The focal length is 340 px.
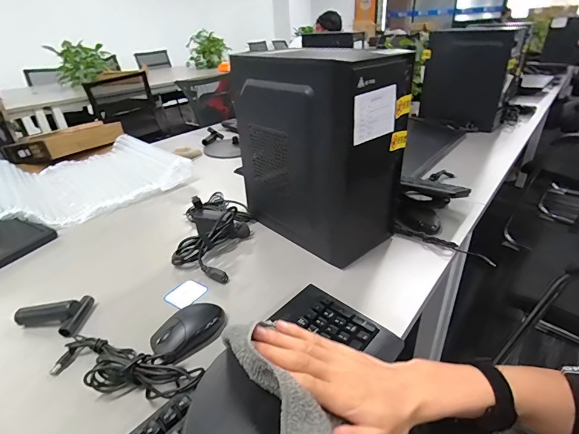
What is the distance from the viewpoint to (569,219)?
2.105m

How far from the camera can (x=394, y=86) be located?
52.9 centimetres

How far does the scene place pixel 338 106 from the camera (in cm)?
49.6

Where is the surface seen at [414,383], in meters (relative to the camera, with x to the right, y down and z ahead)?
(0.122, 0.162, 0.330)

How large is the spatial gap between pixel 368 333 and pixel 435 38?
1.217 meters

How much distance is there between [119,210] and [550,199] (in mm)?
2694

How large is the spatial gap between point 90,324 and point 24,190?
2.120 ft

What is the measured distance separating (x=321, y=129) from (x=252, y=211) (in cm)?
29.7

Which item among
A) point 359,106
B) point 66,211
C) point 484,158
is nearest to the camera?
point 359,106

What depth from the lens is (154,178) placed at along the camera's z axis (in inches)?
38.14

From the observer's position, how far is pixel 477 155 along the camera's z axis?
1.425m

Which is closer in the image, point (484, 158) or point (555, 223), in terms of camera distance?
point (484, 158)

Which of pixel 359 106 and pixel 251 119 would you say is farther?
pixel 251 119

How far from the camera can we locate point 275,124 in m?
0.604

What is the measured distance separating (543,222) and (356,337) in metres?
2.165

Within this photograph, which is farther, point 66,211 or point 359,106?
point 66,211

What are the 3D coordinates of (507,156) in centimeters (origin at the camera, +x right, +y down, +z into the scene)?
(91.5, -25.2, 142.6)

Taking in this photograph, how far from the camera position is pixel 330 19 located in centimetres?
244.8

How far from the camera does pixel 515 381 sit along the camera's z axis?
0.366 metres

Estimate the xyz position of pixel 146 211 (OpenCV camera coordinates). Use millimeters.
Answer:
(-366, -13, 870)

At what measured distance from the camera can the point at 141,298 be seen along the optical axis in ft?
1.921

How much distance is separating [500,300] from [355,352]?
1343mm

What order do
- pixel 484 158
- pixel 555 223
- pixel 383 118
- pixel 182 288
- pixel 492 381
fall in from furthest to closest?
1. pixel 555 223
2. pixel 484 158
3. pixel 182 288
4. pixel 383 118
5. pixel 492 381
